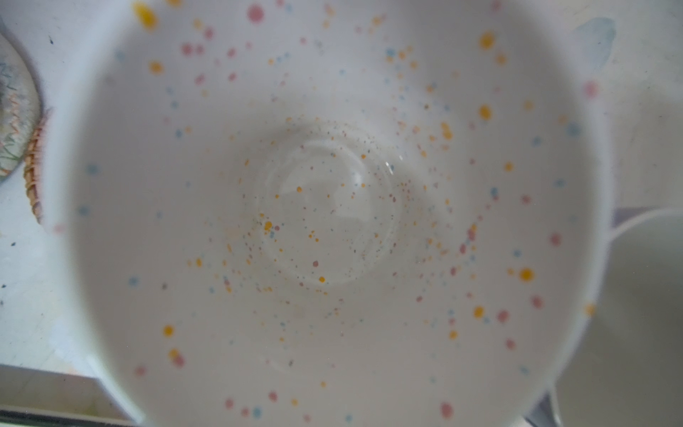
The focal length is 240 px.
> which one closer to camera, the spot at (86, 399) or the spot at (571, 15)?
The spot at (86, 399).
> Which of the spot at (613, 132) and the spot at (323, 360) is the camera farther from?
The farther one is the spot at (613, 132).
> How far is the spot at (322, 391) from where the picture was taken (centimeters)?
The camera is 6.8 cm from the spot at (322, 391).
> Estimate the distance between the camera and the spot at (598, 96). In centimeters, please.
The spot at (598, 96) sits about 18.0 cm away.
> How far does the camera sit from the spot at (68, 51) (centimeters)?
Approximately 14.3 cm.
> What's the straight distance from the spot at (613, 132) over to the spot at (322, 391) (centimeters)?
About 26.8 cm, straight-line.
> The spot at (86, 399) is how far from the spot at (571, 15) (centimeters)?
40.7 cm
